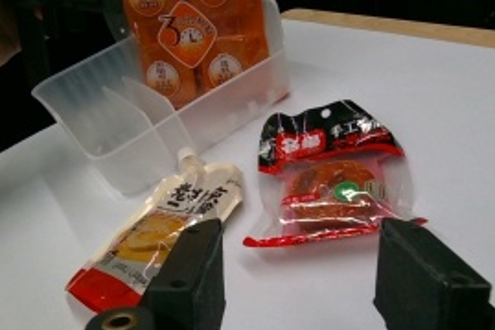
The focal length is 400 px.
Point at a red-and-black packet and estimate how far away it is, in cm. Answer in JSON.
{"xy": [333, 174], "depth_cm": 28.3}
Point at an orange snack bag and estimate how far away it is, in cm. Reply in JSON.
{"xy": [195, 43], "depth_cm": 40.6}
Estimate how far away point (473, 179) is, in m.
0.272
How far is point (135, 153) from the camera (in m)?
0.351
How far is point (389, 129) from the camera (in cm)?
34.0
